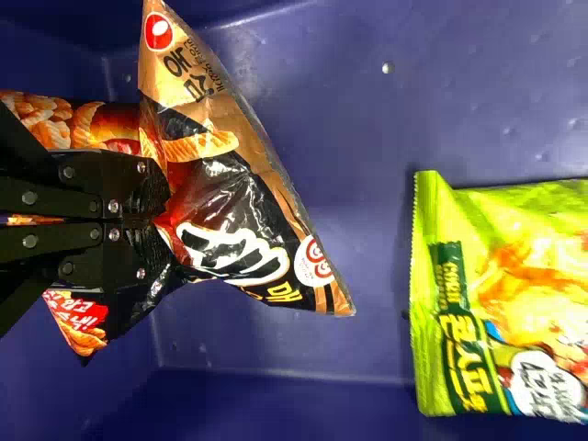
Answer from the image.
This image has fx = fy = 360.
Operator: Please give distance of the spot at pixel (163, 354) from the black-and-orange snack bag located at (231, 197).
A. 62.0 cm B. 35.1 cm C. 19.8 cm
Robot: C.
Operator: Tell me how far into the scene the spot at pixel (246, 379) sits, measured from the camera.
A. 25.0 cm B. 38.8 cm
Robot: A.
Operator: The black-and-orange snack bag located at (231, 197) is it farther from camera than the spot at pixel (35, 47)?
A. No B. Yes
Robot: A.
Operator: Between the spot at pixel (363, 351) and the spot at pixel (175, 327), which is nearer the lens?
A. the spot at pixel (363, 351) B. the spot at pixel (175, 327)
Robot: A.
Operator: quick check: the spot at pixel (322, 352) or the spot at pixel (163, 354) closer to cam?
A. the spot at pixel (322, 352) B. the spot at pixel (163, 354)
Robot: A.
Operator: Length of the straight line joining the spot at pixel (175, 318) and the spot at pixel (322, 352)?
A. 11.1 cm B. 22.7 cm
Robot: A.
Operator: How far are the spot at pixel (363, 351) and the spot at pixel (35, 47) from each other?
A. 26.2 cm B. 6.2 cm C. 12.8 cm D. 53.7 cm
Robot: A.
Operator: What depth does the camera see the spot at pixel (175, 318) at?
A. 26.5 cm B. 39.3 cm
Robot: A.
